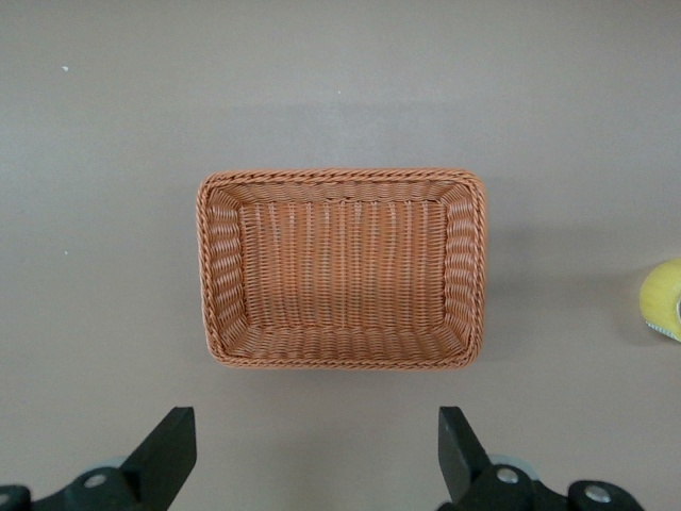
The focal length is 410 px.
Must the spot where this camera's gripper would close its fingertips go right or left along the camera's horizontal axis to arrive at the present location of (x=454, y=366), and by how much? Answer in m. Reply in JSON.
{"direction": "right", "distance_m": 0.150}

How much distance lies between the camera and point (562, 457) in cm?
58.7

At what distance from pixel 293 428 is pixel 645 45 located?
682 millimetres

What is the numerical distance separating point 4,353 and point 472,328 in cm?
66.6

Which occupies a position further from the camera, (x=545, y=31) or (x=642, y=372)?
(x=642, y=372)

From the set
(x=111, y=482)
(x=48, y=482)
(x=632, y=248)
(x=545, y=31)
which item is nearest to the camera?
(x=111, y=482)

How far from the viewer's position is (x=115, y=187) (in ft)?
1.830

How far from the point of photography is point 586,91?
513 mm

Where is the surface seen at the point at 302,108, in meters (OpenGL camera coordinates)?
(-0.053, 0.196, -0.532)

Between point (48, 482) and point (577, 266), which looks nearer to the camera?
point (577, 266)

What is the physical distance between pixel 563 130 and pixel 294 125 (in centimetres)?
34.5

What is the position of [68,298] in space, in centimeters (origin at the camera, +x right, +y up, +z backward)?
(-39.3, -5.5, -58.4)

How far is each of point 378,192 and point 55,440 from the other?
60.7 centimetres

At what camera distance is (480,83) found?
1.698 ft

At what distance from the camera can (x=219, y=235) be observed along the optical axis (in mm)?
522

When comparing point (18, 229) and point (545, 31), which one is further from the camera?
point (18, 229)

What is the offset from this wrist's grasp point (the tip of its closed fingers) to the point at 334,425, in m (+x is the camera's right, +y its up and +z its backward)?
(-0.003, -0.176, -0.430)

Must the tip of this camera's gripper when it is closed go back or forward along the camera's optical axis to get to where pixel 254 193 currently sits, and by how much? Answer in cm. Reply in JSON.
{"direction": "forward", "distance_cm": 35.6}

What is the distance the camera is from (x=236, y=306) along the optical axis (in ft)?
1.846

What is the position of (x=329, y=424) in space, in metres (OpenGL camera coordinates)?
(-0.021, -0.237, -0.595)

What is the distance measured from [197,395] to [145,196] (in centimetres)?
29.2

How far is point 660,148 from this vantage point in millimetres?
520

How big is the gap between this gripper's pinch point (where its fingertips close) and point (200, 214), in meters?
0.385

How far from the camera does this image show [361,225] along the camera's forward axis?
0.547 meters

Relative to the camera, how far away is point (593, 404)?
57.4 cm

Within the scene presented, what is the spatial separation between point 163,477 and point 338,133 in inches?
18.62

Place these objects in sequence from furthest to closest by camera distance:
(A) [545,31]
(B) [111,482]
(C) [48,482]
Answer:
(C) [48,482]
(A) [545,31]
(B) [111,482]
